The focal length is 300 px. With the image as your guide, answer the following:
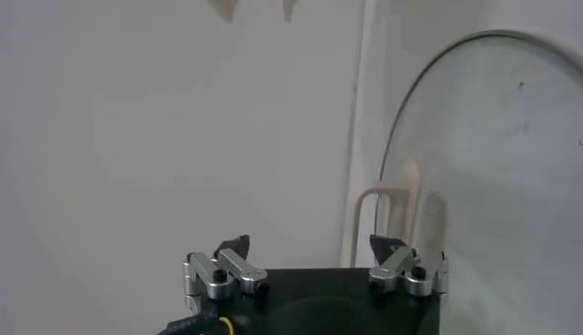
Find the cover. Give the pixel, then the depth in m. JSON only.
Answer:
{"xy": [492, 163], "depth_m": 0.172}

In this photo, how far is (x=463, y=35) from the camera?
8.08 inches

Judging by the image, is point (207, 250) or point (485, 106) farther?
point (207, 250)

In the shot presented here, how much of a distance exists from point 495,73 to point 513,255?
10.1 cm

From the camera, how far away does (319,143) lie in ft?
1.902

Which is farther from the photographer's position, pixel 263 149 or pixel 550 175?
pixel 263 149

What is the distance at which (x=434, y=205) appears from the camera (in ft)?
0.772

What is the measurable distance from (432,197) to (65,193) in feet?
2.217

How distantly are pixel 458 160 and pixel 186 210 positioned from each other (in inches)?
20.74

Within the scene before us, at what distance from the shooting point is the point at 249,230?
0.611m

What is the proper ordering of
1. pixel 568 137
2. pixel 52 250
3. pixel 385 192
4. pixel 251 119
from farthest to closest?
pixel 52 250
pixel 251 119
pixel 385 192
pixel 568 137

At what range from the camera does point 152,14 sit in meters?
0.540

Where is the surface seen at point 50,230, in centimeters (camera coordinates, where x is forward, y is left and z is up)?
(61.1, 50.3, -12.4)

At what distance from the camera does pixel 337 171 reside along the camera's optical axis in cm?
58.9

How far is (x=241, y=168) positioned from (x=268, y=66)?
20.0 cm

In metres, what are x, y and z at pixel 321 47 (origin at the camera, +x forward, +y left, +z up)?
(0.550, -0.049, 0.226)

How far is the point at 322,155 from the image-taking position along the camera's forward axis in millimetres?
583

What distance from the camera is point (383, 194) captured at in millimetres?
357
